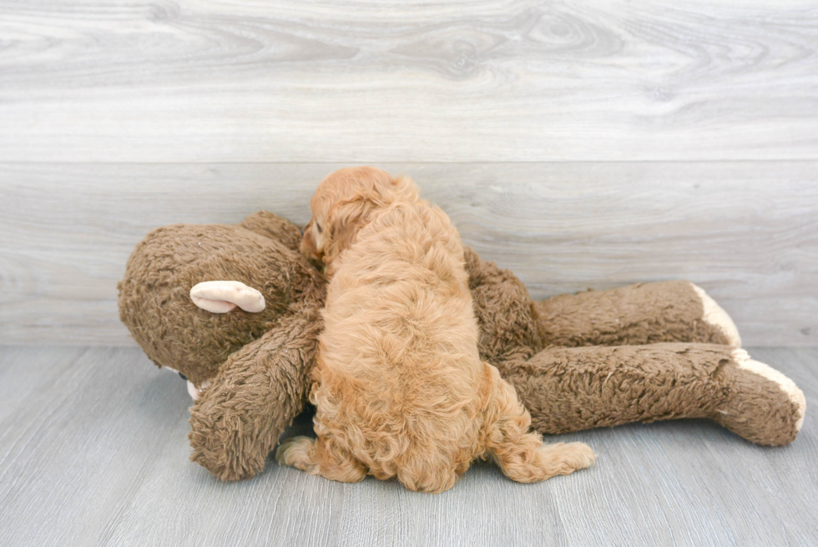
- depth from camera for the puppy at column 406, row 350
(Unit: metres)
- 0.580 meters
